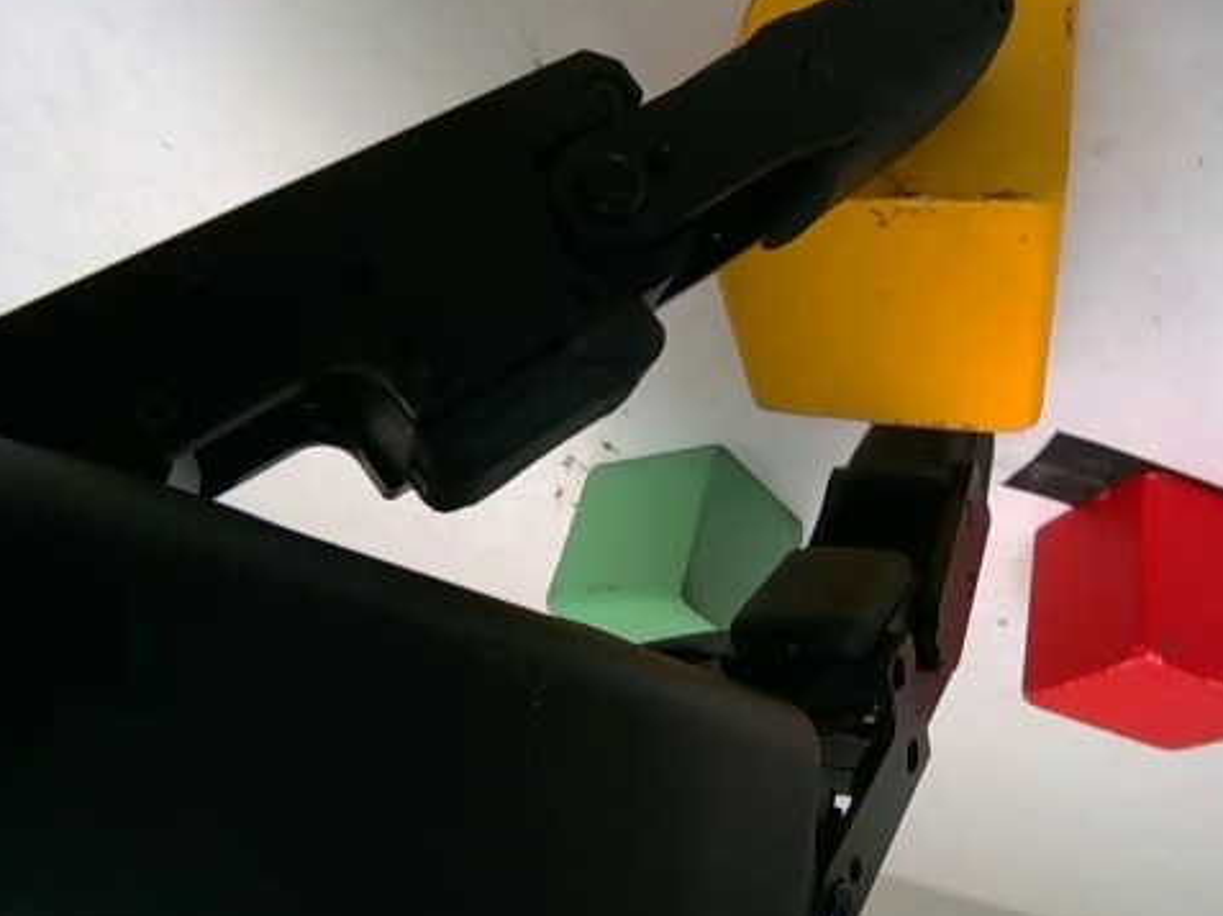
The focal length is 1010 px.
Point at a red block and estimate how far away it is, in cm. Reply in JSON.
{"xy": [1167, 640], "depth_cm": 22.0}
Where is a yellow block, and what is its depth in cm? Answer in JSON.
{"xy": [906, 316], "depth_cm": 13.5}
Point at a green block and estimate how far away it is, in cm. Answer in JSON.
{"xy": [678, 534], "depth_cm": 26.5}
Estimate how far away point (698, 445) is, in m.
0.28
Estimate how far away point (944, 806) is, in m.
0.56
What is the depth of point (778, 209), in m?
0.10
